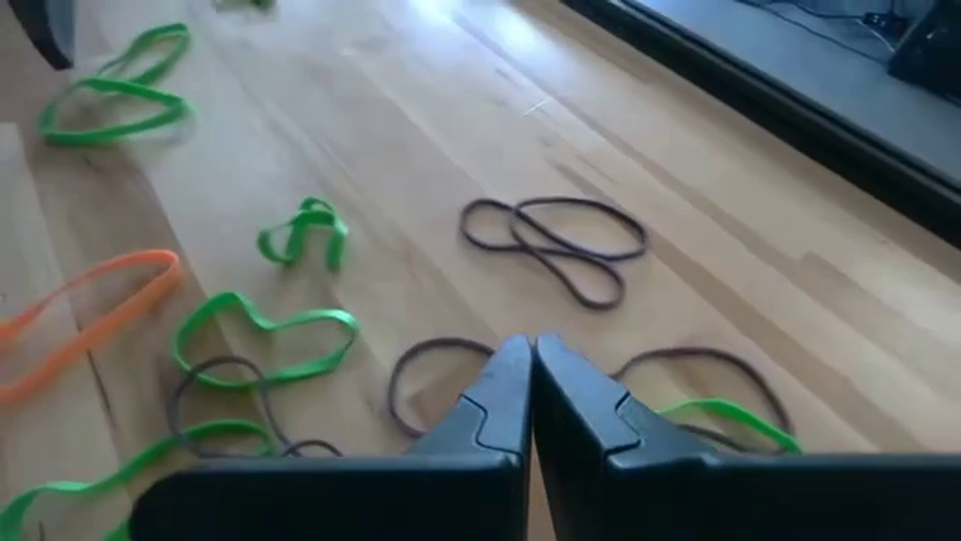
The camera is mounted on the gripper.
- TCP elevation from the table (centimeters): 7.6
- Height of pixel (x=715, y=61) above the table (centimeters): 1.8
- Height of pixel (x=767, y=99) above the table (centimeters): 1.6
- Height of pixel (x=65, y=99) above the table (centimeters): 0.0
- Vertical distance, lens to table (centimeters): 17.3
